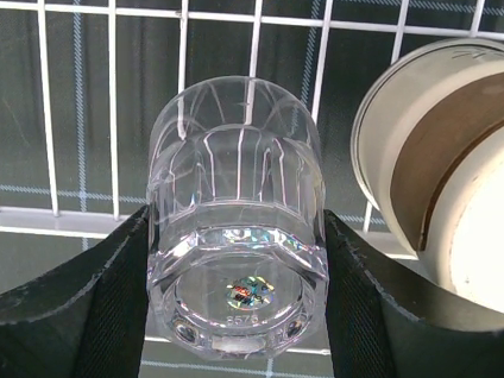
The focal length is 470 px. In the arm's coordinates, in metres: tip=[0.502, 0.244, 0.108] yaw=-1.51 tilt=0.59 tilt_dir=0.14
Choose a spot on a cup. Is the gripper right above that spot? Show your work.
Cup: pixel (238, 277)
Going straight down, the gripper lands at: (237, 221)
Error right in the image ≈ 0.003 m
Error up in the image ≈ -0.001 m
Image right, in the arm's axes = (cos(yaw), sin(yaw)) = (cos(-1.51), sin(-1.51)) = (0.061, -0.998)
Image up, in the arm's axes = (-sin(yaw), cos(yaw)) = (0.998, 0.061)
Move = error right × image right + error up × image up = 0.003 × (0.061, -0.998) + (-0.001) × (0.998, 0.061) = (-0.001, -0.003) m
Goal = tip + move = (0.502, 0.244) + (-0.001, -0.003) = (0.501, 0.241) m
Distance to move = √((-0.001)² + (-0.003)²) = 0.003 m
Lined up (within 0.02 m)? 0.003 < 0.02, so yes
